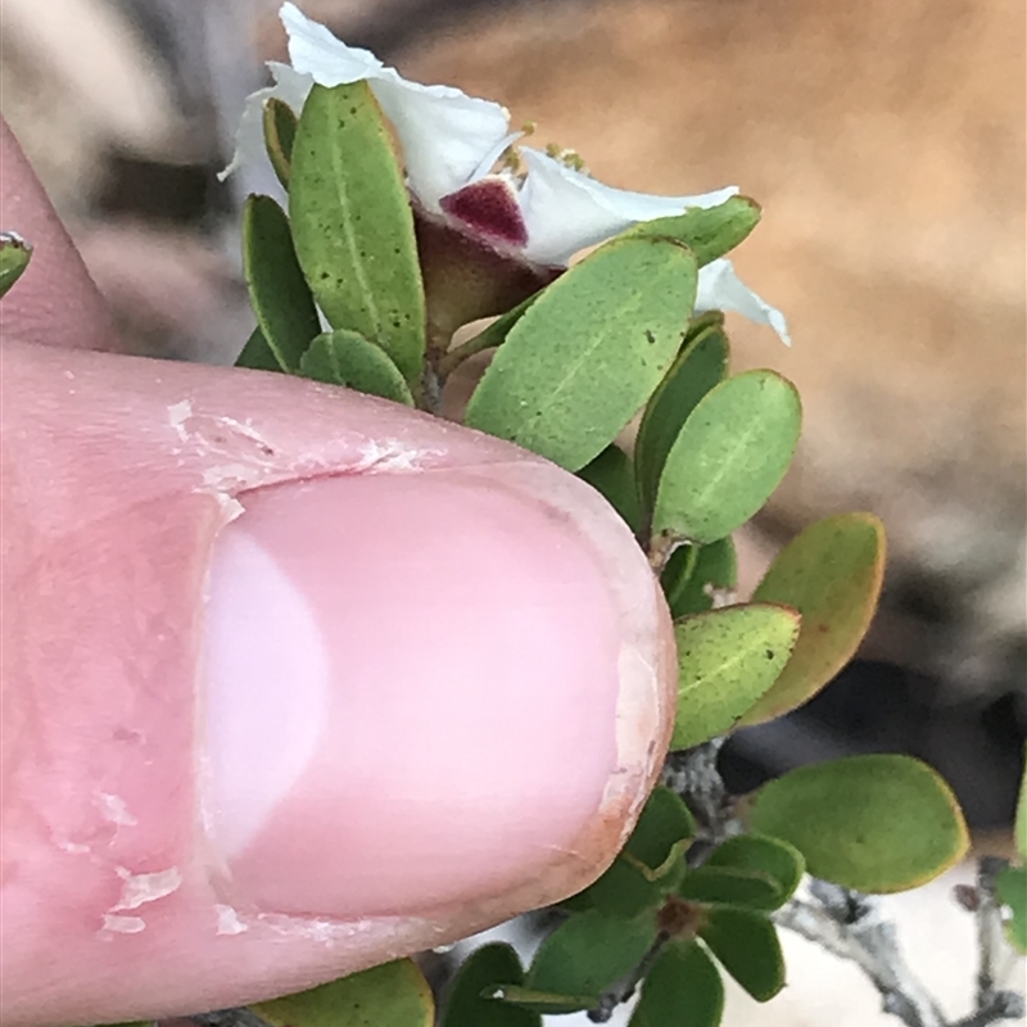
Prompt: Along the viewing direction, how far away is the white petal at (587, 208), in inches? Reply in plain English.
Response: The distance from the camera to the white petal at (587, 208) is 3.0 in.

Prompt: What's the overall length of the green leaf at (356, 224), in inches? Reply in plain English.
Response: Along its longest axis, the green leaf at (356, 224) measures 0.4 in.

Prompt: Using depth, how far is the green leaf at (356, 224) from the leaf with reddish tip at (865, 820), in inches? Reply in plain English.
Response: The Euclidean distance from the green leaf at (356, 224) to the leaf with reddish tip at (865, 820) measures 1.2 in.

